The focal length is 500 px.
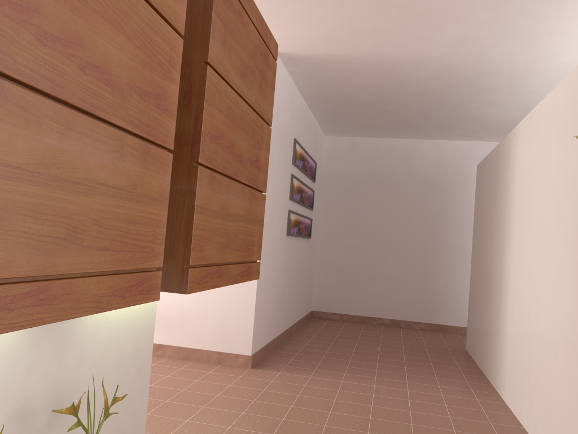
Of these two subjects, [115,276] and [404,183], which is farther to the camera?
[404,183]

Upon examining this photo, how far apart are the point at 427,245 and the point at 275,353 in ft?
9.74

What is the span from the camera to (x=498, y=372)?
149 inches

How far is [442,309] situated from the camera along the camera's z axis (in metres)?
6.46

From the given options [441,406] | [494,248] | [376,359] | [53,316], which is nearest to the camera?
[53,316]

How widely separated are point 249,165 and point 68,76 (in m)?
1.27

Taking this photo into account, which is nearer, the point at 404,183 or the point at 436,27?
the point at 436,27

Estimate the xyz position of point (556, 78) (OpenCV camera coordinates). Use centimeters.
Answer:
(218, -113, 408)

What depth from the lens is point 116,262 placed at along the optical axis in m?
1.20

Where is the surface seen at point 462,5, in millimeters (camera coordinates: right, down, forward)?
(1047, -1272, 3021)

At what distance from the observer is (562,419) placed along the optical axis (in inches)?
93.7

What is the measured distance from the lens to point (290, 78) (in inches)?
180

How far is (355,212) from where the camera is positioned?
6773 mm

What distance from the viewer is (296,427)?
2.71 meters

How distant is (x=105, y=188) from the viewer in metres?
1.13

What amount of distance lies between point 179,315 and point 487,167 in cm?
317

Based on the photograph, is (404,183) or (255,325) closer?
(255,325)

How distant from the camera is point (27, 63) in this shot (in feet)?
2.87

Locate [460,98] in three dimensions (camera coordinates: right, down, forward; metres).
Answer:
(1.64, -1.14, 4.79)

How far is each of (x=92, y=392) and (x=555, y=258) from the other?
2.31 metres

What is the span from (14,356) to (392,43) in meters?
3.19

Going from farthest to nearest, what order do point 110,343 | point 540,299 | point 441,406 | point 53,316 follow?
point 441,406, point 540,299, point 110,343, point 53,316

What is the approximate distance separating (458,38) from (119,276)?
309 cm
